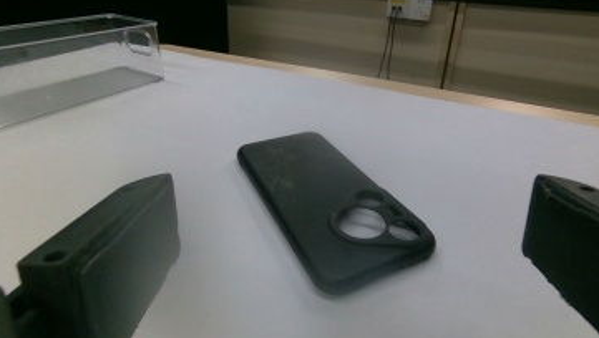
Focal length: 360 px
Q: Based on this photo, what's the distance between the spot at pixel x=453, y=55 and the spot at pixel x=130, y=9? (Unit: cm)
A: 119.0 centimetres
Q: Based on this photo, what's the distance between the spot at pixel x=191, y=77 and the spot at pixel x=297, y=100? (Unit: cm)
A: 17.1 centimetres
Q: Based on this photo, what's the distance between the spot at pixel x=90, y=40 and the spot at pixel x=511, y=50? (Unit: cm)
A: 142.8 centimetres
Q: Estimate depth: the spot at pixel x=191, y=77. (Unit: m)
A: 0.499 metres
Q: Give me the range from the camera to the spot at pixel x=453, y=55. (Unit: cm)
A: 142.5 centimetres
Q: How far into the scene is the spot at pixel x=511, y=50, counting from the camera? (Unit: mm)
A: 1323 millimetres
